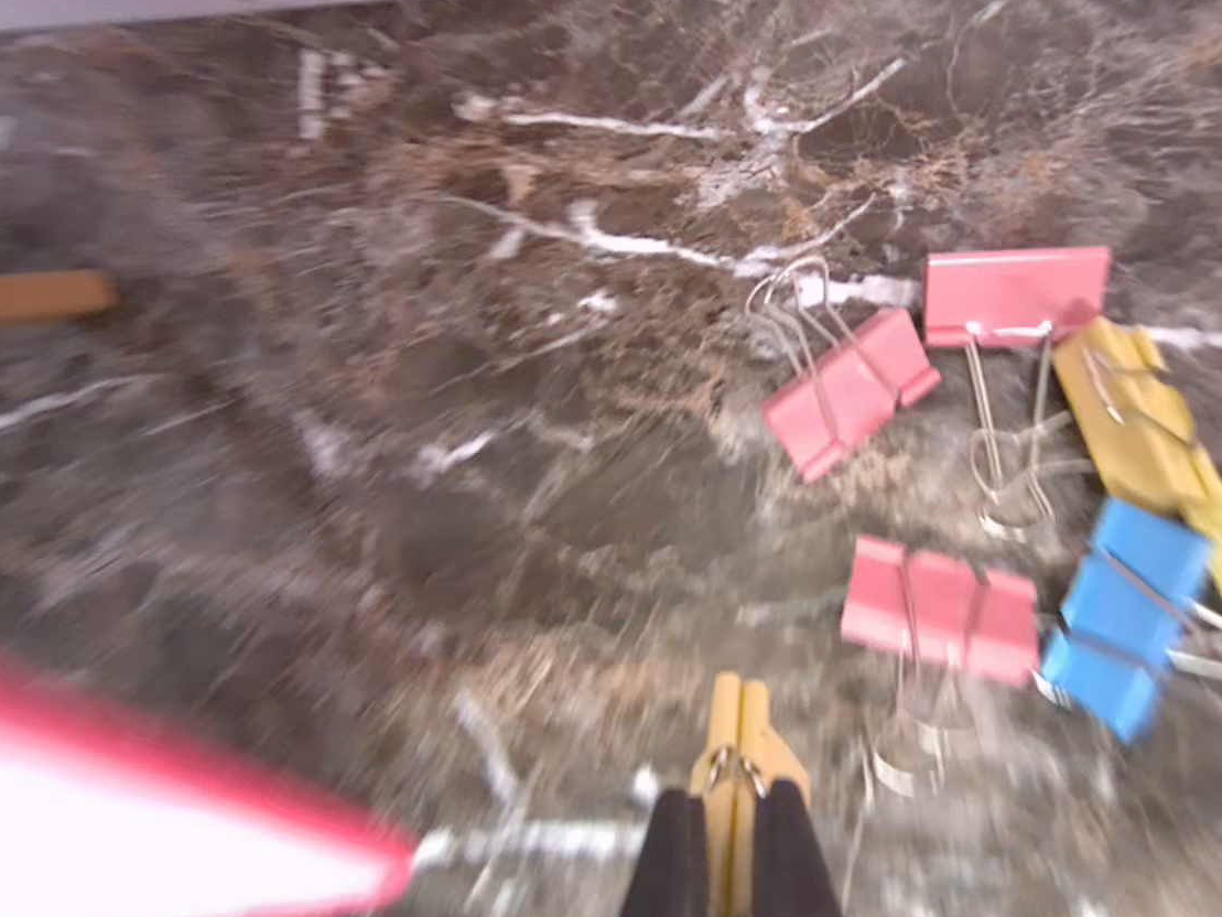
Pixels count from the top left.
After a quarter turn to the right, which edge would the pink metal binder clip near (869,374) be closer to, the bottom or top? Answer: bottom
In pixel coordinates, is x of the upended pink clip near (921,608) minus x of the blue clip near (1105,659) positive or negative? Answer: negative
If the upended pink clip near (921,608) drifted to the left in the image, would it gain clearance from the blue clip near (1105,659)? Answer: yes
